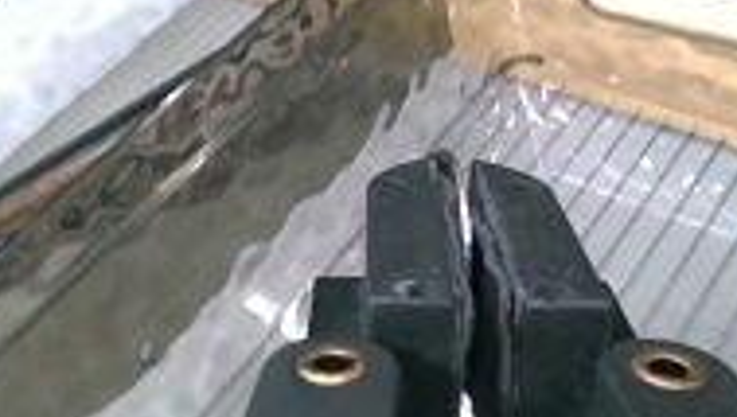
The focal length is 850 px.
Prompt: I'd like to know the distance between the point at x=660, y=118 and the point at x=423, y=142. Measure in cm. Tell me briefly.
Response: Best guess: 8.3 centimeters.

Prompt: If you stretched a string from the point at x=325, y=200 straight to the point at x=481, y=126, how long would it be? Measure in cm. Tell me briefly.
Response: Around 6.6 centimeters.

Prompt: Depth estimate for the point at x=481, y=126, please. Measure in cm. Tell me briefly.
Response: Maybe 30.9 centimeters.

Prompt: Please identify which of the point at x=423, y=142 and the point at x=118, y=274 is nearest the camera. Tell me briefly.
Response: That's the point at x=118, y=274.

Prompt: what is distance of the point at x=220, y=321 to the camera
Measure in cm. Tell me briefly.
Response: That's 26.7 centimeters.

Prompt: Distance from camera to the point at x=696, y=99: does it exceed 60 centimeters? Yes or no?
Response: no

